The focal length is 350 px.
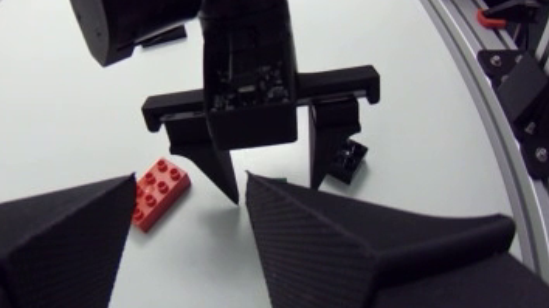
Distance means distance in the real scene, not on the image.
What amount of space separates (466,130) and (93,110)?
1.366 feet

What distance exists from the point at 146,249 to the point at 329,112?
186mm

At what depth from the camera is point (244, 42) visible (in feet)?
0.592

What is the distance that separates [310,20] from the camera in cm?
44.3

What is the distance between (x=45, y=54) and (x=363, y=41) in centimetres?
46.6

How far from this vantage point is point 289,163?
0.325 metres

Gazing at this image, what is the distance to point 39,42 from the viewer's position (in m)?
0.466

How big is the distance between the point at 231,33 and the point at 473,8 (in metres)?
0.378

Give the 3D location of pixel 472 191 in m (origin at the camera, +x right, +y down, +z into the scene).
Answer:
(0.188, 0.042, 0.295)

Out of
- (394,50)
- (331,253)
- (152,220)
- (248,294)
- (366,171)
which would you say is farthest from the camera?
(394,50)

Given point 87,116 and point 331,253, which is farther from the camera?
point 87,116

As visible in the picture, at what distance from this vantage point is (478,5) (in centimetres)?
39.3

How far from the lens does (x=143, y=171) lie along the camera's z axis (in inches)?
12.79

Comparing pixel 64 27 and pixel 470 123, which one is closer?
pixel 470 123

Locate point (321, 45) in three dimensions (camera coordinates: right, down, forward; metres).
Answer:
(0.061, -0.128, 0.414)

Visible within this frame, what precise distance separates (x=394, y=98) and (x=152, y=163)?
258 mm

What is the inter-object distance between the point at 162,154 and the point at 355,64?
0.236m

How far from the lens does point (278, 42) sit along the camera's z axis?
7.05 inches

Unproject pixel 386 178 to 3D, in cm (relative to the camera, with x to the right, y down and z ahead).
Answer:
(10.3, 2.5, 31.0)

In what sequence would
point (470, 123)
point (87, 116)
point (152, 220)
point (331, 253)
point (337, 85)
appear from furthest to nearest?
point (87, 116) > point (470, 123) > point (152, 220) > point (337, 85) > point (331, 253)

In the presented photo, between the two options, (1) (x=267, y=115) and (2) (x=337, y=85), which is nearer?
(1) (x=267, y=115)

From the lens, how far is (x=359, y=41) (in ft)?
1.367

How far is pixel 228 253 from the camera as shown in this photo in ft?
0.915
